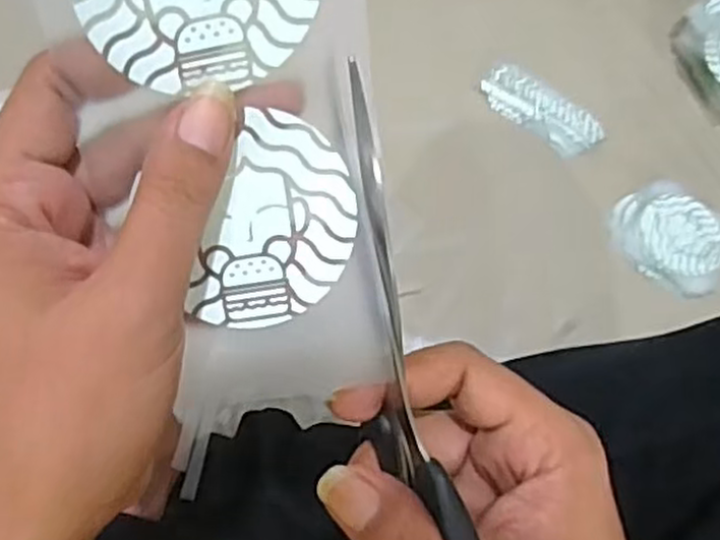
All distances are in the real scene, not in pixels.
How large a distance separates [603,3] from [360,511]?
2.176 ft

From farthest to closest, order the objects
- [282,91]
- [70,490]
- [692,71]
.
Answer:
[692,71], [282,91], [70,490]

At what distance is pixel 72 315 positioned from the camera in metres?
0.185

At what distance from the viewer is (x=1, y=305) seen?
7.21 inches

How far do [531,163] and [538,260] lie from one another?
0.087 m

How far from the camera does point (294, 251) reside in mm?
227

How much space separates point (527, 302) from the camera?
0.648 m

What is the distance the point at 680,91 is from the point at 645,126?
0.197 feet

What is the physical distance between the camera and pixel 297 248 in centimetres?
22.8

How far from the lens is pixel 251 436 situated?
0.478 meters

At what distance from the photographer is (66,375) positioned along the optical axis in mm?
181

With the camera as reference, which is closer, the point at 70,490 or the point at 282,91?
the point at 70,490

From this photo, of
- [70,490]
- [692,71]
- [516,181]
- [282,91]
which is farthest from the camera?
[692,71]

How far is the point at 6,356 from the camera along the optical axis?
181 millimetres

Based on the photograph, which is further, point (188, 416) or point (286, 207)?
point (188, 416)

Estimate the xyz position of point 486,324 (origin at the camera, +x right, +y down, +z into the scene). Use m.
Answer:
(0.098, 0.043, 0.629)

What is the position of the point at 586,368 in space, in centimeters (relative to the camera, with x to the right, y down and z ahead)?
(13.0, 5.8, 47.6)

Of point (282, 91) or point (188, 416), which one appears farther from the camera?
point (188, 416)

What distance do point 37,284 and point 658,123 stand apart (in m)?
0.658

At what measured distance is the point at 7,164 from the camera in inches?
7.40

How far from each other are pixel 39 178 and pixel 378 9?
1.790ft

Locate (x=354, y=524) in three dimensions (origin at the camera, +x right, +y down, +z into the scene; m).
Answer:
(-0.003, 0.078, 0.235)

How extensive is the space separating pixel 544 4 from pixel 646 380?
0.422 m
